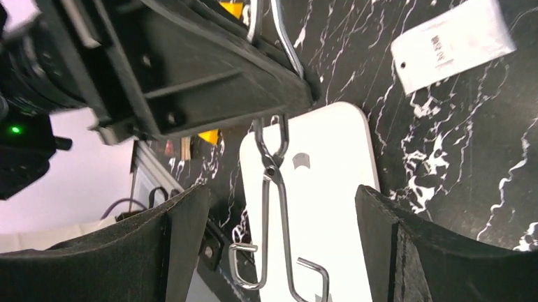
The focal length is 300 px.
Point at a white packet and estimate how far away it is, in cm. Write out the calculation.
Position in the image: (462, 40)
Edges: (439, 15), (462, 71)
Size in pixels = √((462 − 439)² + (71 − 15)²) = 61 px
Real size ≈ 5.8 cm
Distance from the camera = focal length × real size / size in pixels = 300 × 5.8 / 61 = 28.5 cm
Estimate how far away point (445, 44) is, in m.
0.28
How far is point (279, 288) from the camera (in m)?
0.44
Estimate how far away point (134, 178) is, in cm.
81.1
